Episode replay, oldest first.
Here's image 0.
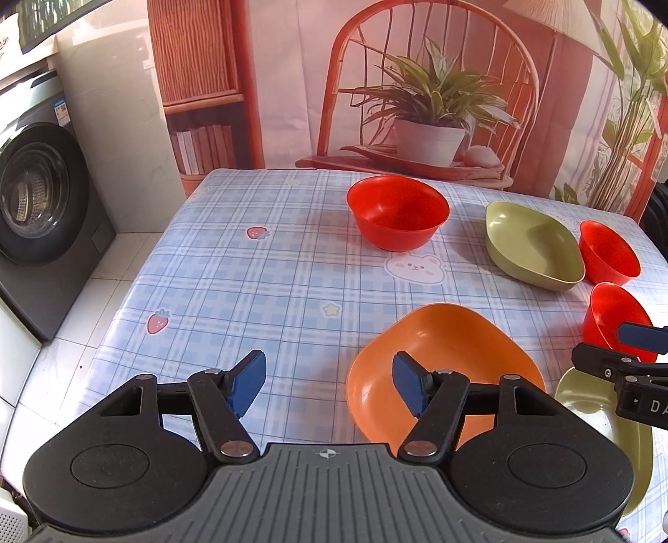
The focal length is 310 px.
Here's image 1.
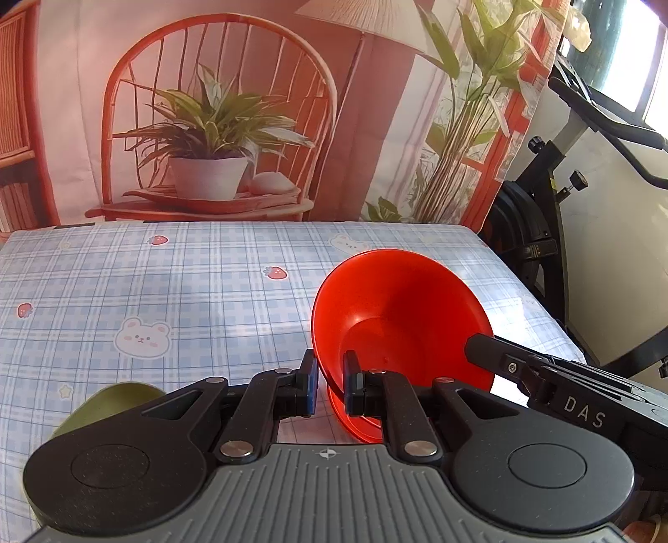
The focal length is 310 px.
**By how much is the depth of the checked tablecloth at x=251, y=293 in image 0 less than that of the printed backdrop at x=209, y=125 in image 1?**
13.5 centimeters.

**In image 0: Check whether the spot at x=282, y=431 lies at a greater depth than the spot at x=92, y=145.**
No.

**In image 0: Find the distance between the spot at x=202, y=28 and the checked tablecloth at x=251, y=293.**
47.9 centimeters.

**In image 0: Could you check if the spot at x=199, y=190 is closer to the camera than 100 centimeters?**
Yes.

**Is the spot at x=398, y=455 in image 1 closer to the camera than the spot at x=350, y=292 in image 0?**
Yes.

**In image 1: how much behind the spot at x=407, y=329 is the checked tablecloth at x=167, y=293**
13.1 centimeters.

